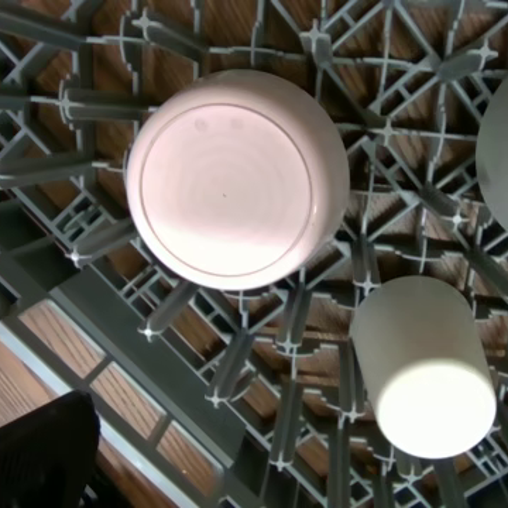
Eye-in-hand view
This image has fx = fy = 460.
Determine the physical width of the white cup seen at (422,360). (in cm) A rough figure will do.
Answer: 6 cm
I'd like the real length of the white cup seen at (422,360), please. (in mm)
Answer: 100 mm
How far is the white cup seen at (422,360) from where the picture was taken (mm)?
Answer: 211 mm
